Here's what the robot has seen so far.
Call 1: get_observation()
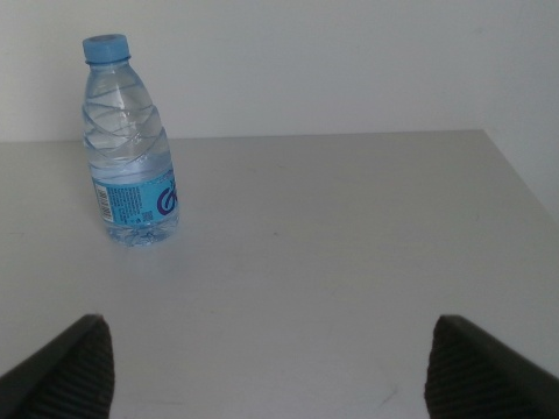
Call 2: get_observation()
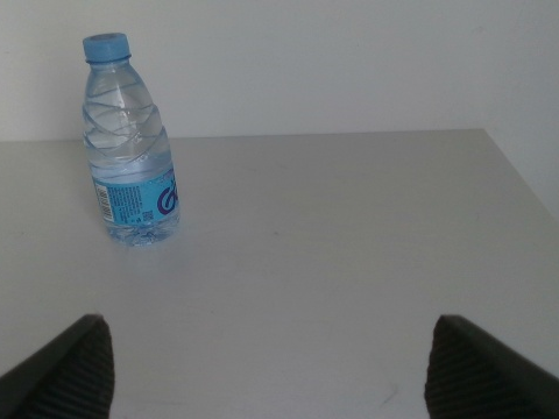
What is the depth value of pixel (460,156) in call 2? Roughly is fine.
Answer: It's about 0.58 m away.
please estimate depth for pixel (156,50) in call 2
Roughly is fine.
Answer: Roughly 0.59 m.
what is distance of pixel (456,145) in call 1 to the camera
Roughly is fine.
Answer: 0.62 m, roughly.
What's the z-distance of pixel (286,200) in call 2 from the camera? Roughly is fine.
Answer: It's roughly 0.50 m from the lens.
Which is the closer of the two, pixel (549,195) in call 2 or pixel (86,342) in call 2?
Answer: Pixel (86,342) in call 2 is nearer the lens.
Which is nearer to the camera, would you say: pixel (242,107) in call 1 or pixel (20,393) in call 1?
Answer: Going with pixel (20,393) in call 1.
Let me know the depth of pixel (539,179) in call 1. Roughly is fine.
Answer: Maybe 0.66 m.
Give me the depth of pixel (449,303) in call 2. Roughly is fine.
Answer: Its depth is about 0.36 m.
